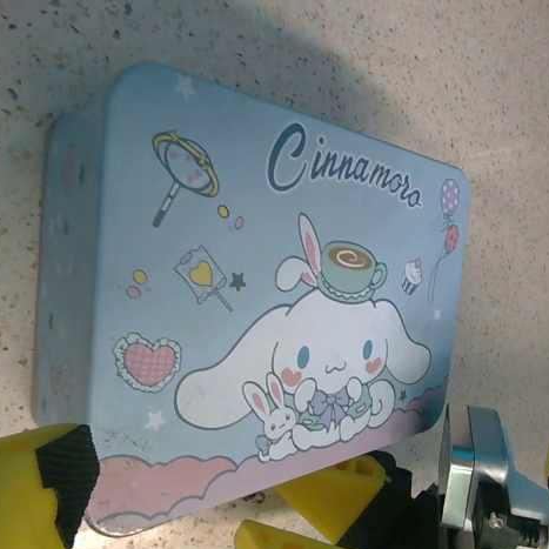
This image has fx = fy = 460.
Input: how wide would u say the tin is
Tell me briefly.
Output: Maybe 12.8 cm.
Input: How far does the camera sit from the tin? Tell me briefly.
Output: 14.6 cm or so.
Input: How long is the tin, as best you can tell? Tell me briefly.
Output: About 18.2 cm, I think.
